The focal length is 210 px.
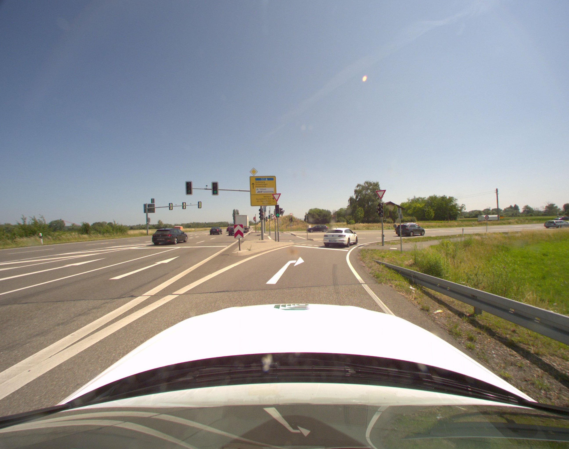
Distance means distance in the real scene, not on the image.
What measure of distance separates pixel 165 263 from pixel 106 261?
328 cm

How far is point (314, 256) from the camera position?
10549 mm

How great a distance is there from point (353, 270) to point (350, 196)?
74.2 m

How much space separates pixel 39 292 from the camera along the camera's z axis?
17.0 feet

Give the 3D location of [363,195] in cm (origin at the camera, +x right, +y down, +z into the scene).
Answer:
(2591, -948, 7330)

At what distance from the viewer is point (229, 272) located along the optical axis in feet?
23.3

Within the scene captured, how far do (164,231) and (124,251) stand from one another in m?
3.79

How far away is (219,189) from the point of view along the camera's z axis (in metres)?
21.3

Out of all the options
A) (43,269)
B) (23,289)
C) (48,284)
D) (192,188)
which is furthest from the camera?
(192,188)

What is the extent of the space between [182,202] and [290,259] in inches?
1548

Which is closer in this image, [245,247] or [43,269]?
[43,269]

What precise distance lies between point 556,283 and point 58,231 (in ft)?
141

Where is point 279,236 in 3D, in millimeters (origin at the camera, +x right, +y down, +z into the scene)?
(-1254, 1867, 29466)

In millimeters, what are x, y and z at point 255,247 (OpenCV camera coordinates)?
(-2102, 1549, 13752)

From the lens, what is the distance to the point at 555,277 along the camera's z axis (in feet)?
36.3

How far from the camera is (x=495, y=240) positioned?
2122 centimetres

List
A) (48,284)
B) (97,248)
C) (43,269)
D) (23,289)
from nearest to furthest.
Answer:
(23,289) → (48,284) → (43,269) → (97,248)

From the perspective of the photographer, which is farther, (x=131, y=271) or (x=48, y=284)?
(x=131, y=271)

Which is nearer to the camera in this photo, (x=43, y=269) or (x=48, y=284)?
(x=48, y=284)

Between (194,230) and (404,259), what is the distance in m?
76.6

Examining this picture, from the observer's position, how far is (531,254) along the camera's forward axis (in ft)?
55.0

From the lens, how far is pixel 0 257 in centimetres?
1167

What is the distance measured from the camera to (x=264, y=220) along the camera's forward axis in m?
44.2
